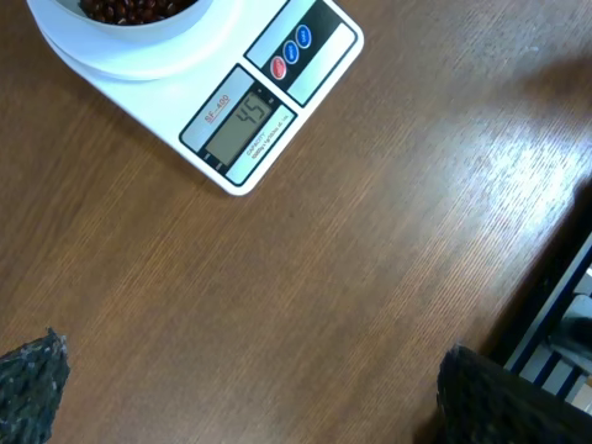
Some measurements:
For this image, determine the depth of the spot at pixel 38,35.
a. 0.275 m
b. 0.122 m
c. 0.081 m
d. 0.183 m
a. 0.275 m
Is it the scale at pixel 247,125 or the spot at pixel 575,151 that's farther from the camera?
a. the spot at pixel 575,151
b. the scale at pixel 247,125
a. the spot at pixel 575,151
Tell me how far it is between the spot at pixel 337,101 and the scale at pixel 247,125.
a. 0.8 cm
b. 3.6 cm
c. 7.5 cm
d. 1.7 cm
c. 7.5 cm
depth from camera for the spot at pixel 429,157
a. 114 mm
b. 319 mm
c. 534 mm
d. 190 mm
b. 319 mm
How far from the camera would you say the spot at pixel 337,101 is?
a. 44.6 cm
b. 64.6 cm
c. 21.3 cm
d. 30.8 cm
d. 30.8 cm
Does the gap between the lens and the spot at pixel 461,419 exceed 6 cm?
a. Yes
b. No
a. Yes
